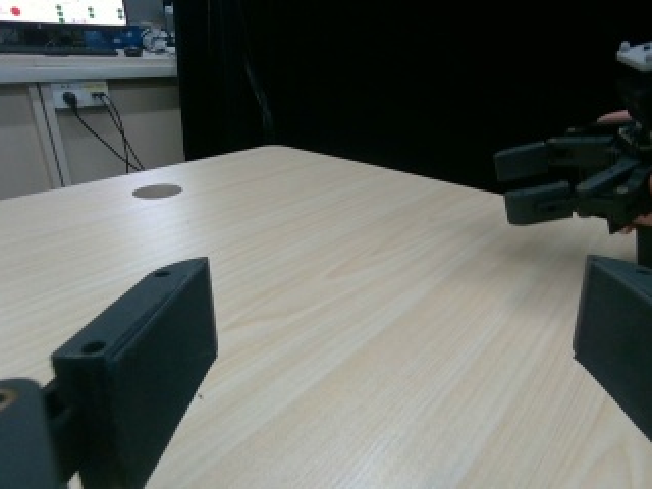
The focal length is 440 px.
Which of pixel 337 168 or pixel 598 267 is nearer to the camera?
pixel 598 267

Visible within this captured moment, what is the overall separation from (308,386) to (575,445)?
0.406 ft

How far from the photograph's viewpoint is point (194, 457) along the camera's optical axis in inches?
7.20

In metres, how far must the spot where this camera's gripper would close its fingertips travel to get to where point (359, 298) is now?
0.182

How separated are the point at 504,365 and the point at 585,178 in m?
0.179

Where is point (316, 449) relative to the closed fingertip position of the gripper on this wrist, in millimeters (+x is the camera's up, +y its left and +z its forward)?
(-79, 22, 73)

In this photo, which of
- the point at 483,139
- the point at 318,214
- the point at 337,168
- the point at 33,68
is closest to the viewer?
the point at 318,214

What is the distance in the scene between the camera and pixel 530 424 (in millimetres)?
195

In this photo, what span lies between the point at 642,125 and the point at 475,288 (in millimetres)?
150

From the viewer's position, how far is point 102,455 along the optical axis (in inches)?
2.62

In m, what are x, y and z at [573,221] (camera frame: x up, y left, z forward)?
(0.023, -0.247, 0.421)

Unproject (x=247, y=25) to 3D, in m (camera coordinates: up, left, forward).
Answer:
(0.697, 0.247, 1.423)

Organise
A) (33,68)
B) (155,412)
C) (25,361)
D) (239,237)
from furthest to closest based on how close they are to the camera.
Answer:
(33,68) > (239,237) > (25,361) > (155,412)

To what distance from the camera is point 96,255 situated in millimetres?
348

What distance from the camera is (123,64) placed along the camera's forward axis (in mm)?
1597

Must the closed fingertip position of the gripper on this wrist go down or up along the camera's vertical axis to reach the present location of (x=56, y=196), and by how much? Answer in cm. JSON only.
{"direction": "up", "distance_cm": 5.6}

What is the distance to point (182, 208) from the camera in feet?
1.445

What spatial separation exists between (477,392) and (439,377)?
20 mm

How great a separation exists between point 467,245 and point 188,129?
1338mm

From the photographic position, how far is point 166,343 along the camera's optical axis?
0.079 meters

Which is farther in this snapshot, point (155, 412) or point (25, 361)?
point (25, 361)

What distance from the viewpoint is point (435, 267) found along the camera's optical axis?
13.08 inches

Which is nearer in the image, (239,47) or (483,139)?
(483,139)

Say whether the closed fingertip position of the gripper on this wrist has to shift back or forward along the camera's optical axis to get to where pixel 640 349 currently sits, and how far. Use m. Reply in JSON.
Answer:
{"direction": "back", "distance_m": 0.037}

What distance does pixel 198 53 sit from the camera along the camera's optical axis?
4.665ft

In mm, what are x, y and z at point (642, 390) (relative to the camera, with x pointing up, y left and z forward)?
(-26, -57, 75)

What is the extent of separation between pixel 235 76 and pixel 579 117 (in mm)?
1022
